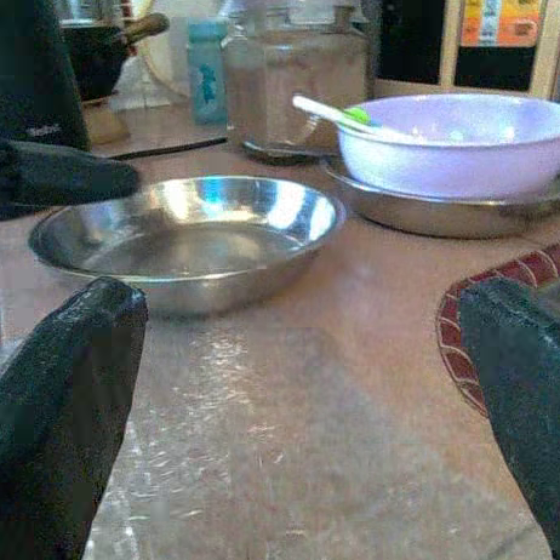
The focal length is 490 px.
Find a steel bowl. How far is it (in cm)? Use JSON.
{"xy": [187, 233], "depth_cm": 31.7}
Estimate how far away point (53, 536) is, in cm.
6.2
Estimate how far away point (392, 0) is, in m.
0.467
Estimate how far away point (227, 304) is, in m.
0.217
